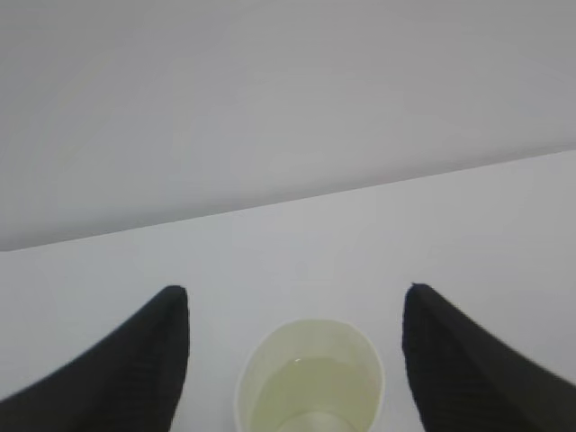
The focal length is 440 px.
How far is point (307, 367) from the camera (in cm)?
23.9
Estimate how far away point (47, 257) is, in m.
0.440
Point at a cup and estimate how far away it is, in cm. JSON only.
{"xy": [312, 378], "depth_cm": 24.2}
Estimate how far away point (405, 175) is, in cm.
53.9
